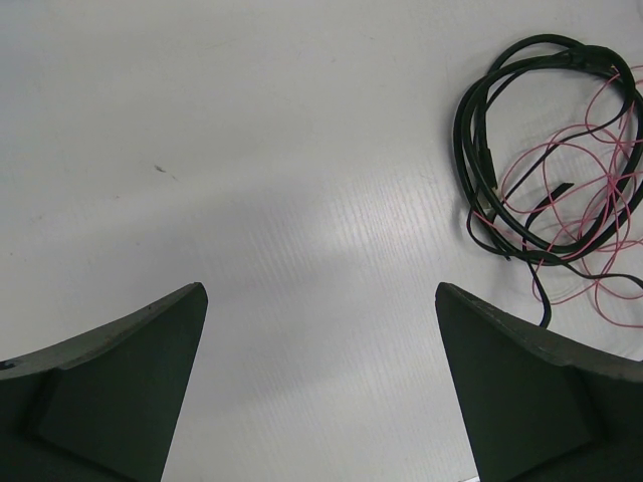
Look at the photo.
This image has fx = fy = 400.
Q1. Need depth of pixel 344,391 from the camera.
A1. About 11 inches

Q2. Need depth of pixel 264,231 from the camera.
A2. About 10 inches

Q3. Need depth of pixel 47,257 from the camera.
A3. About 10 inches

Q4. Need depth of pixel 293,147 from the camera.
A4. About 10 inches

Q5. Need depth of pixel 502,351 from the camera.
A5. About 4 inches

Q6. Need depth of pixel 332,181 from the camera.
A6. About 10 inches

